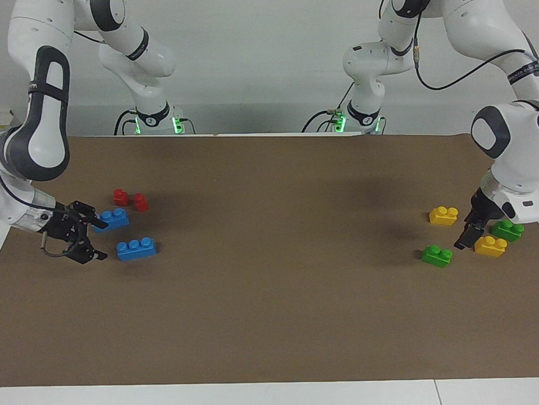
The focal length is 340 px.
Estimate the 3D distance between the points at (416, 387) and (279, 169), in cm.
71.6
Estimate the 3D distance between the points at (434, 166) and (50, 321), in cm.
123.2
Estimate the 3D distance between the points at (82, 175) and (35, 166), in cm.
54.8
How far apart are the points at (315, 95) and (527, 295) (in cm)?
133.8
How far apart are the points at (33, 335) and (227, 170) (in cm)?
68.9
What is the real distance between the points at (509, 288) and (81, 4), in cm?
127.0
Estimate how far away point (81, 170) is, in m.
1.134
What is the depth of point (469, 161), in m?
1.188
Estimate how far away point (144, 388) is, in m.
0.772
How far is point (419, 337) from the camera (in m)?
0.846
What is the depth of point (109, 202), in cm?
106.0
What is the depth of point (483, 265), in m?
0.964
